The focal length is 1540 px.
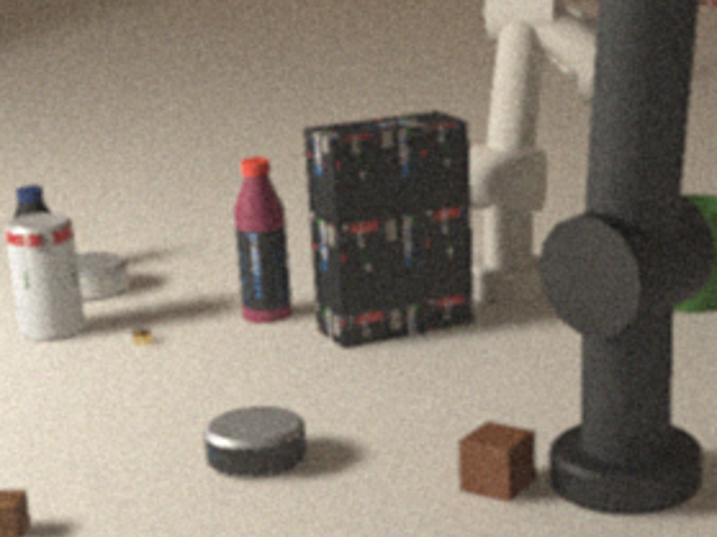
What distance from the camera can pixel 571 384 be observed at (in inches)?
57.77

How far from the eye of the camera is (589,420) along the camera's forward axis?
1.215m

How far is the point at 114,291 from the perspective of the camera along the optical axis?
1.789 meters

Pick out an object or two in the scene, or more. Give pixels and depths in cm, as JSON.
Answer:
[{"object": "block", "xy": [1, 515], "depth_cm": 121.4}, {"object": "can", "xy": [255, 443], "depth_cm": 129.1}, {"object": "box", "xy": [391, 227], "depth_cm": 157.9}]

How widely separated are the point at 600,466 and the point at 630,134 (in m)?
0.267

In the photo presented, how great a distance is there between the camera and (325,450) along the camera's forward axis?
1350 mm

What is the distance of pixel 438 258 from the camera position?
161.1 centimetres

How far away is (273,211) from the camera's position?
165.1 centimetres

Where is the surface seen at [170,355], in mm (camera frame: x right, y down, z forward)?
(-188, 89, 1601)

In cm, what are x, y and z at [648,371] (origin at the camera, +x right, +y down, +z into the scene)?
(22.5, 7.9, 118.3)

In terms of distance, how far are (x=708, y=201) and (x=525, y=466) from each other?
560mm

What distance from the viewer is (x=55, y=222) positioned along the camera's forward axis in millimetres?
1644

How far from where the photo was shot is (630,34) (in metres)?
1.098
